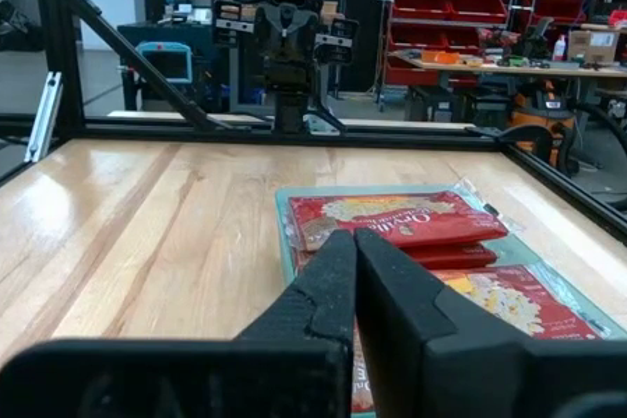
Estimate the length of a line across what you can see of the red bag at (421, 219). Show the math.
Physical span ~ 16.0 cm
Edges: (296, 224), (495, 217)
Apparent span = sqrt((495 - 296)**2 + (224 - 217)**2) = 199 px
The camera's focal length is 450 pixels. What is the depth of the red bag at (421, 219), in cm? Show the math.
Depth = focal length * physical span / apparent span = 450 * 16.0 / 199 = 36.2 cm
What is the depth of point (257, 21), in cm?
54.7
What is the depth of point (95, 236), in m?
0.458
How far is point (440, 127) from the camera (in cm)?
85.3
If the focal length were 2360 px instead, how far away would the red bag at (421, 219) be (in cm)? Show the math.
Depth = focal length * physical span / apparent span = 2360 * 16.0 / 199 = 189.7 cm
